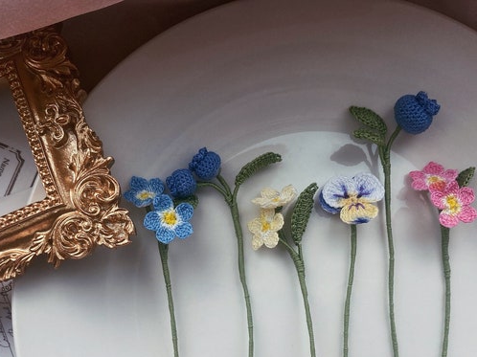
How wide does the green crochet leaf located at 302,212 measure? [inches]

0.2 inches

Could you work out the distance between the green crochet stem located at 391,266 and the crochet blueberry on stem located at 375,132? [inches]

About 1.8 inches.

Need to know how long the green crochet leaf located at 302,212 is before moving on. [inches]

I'd guess 0.8 inches.

